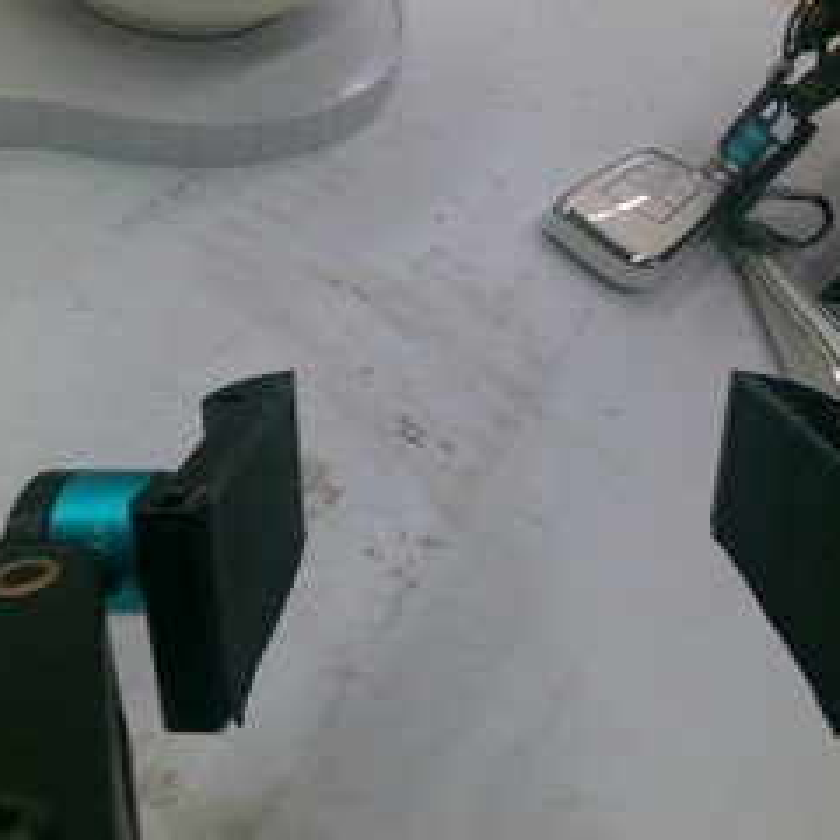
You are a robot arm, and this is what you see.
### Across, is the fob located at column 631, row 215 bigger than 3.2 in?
no

